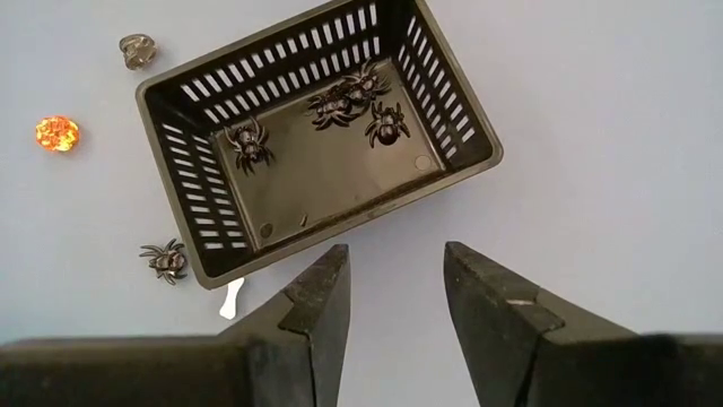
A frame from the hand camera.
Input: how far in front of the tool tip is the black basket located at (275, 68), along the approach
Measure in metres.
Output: 0.127 m
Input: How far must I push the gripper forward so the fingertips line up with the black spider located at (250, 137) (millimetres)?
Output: 136 mm
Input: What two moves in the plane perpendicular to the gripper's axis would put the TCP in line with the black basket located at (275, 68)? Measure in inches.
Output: left by 2.3 in; up by 2.1 in
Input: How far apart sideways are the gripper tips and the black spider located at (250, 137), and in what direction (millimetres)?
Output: left by 80 mm
